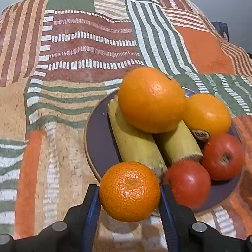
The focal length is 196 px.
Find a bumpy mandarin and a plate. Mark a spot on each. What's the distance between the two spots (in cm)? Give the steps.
Bumpy mandarin: pixel (129, 191), depth ≈ 10.1 cm
Plate: pixel (98, 138), depth ≈ 20.8 cm
Gap across the image ≈ 4.4 cm
Depth gap = 20.8 - 10.1 = 10.7 cm
Straight-line distance = sqrt(gap across the image^2 + depth gap^2) = sqrt(4.4^2 + 10.7^2) = 11.6 cm
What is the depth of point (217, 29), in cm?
116.8
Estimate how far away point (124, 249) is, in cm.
14.7
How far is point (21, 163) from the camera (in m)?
0.191
